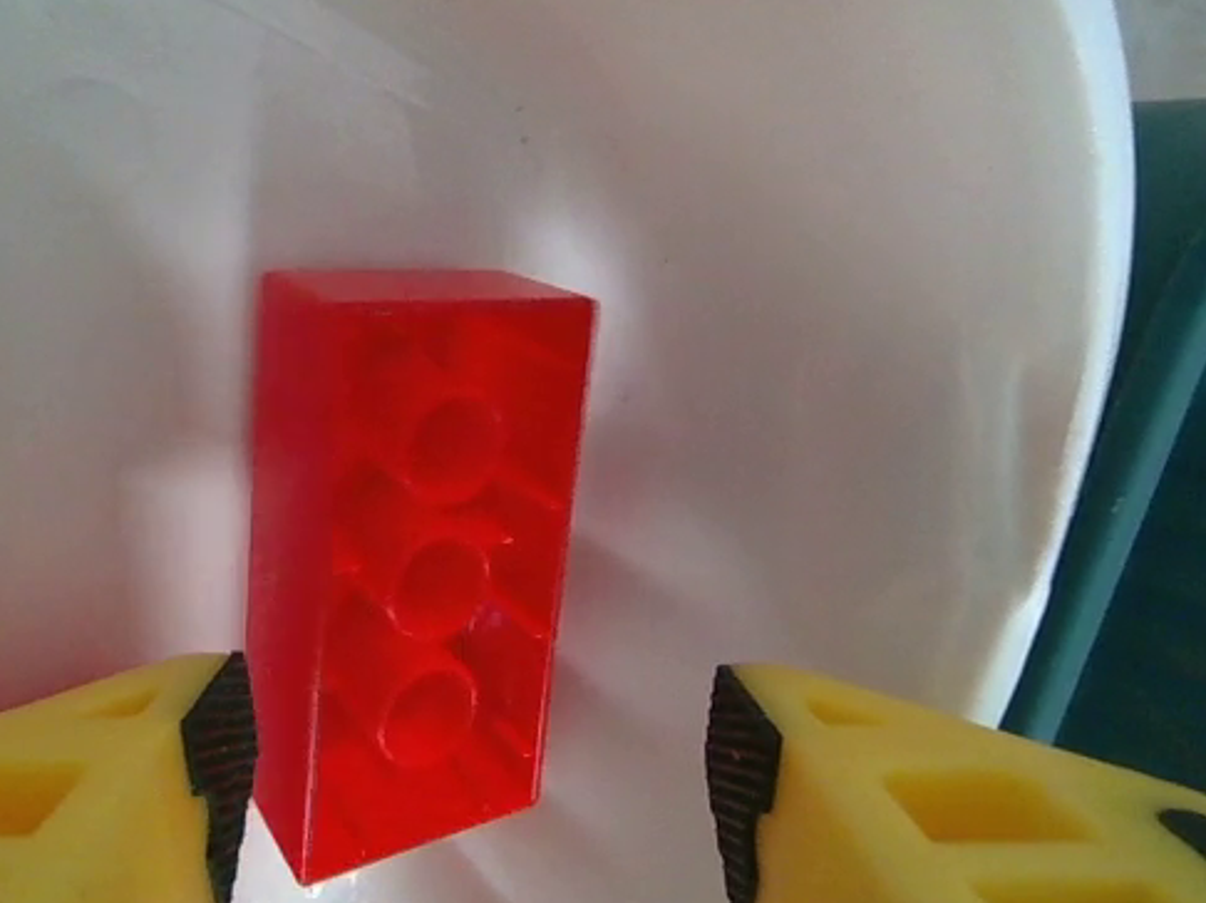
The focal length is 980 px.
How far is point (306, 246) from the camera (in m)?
0.11
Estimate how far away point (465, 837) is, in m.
0.14
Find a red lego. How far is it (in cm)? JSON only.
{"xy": [418, 393], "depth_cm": 9.5}
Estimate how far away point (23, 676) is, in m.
0.11
